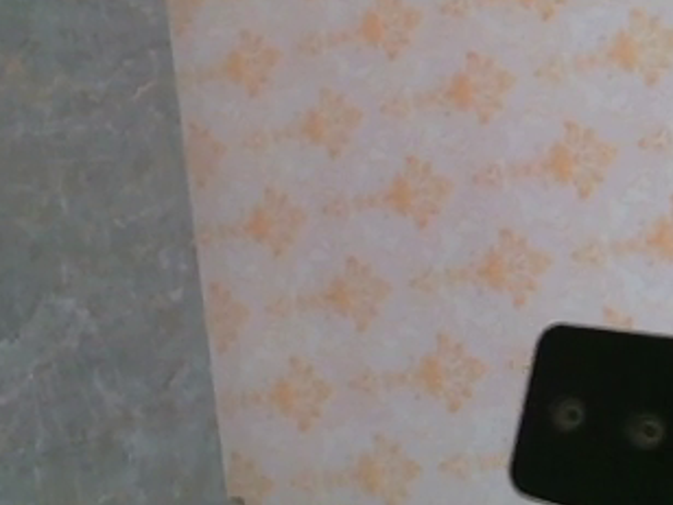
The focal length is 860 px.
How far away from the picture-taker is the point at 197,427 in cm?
60.0

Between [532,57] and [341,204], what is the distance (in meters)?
0.187

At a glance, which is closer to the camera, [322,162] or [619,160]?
[619,160]

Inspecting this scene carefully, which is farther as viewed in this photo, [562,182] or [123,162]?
[562,182]

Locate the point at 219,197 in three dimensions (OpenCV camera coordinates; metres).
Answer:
(-0.102, -0.047, 0.739)

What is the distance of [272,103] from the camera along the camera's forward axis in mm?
731

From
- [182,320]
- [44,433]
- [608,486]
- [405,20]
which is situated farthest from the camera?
[405,20]

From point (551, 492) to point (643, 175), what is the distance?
49.1 cm

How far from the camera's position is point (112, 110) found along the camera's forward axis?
1.856 feet

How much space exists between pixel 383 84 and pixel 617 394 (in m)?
0.540

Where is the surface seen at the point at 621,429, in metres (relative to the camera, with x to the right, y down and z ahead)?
(0.061, 0.038, 0.187)

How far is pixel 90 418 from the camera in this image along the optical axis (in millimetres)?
480

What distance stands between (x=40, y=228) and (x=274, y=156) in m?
0.292

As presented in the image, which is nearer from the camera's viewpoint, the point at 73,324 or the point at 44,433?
the point at 44,433

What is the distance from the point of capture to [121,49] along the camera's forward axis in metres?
0.591

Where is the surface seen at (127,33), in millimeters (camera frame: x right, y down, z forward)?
(-149, -156, 603)

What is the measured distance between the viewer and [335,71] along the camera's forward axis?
0.715m

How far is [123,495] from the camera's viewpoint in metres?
0.498

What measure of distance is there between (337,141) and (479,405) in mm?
239

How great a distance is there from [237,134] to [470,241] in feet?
0.728

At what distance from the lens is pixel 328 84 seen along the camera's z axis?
717 mm

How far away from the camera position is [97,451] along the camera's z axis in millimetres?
479

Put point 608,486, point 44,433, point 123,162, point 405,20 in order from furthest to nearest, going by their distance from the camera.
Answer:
point 405,20 > point 123,162 > point 44,433 > point 608,486
